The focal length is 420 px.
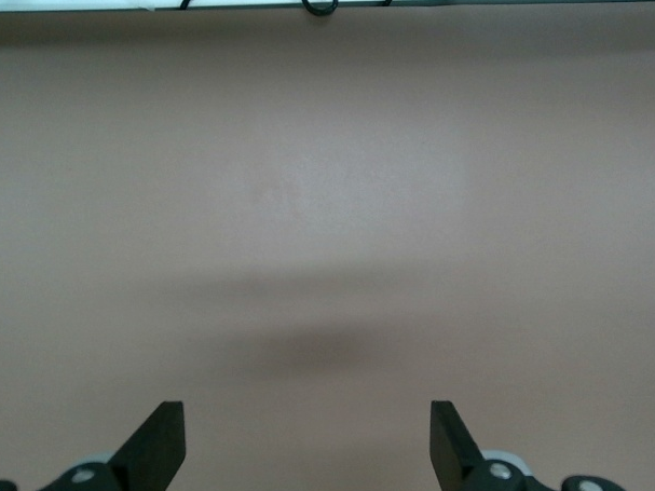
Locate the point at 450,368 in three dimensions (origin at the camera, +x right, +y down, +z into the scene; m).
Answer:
(0.144, 0.144, 0.482)

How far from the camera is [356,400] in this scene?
485 mm

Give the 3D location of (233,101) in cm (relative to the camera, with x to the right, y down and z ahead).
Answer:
(-10.2, -15.6, 45.7)

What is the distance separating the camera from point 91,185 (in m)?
0.460

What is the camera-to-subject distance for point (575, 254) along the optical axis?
47.5 centimetres

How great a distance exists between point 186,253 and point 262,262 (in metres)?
0.086

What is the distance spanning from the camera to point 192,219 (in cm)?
46.6

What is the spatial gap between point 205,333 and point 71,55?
333mm

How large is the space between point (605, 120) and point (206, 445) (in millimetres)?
589

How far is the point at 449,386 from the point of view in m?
0.483

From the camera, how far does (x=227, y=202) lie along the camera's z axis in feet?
1.526

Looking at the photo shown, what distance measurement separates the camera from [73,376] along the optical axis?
0.476 metres

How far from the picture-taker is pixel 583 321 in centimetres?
48.1

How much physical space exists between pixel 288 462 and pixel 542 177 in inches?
17.39

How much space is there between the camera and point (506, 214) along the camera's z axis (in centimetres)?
47.0

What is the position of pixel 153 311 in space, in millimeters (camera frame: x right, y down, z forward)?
(-196, 74, 473)

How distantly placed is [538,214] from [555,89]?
139 mm

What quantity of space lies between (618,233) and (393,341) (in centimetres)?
28.9
